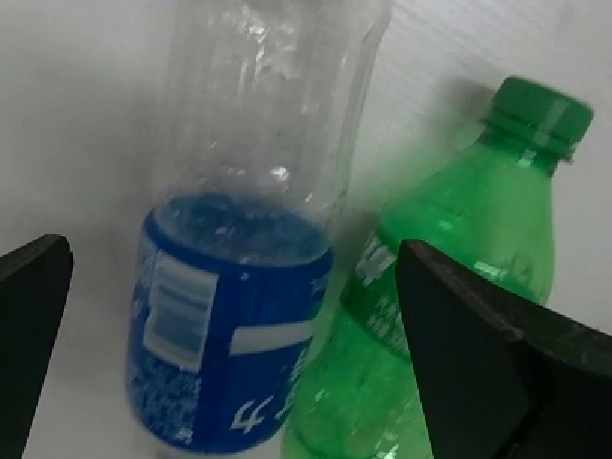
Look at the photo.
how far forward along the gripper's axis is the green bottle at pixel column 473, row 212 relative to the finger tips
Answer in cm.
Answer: The green bottle at pixel column 473, row 212: 3 cm.
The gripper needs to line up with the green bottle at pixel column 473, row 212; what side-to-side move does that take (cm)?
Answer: My estimate is 7 cm to the right.
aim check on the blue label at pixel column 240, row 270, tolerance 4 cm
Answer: Yes.
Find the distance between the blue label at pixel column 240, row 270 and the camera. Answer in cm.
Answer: Maybe 17 cm.
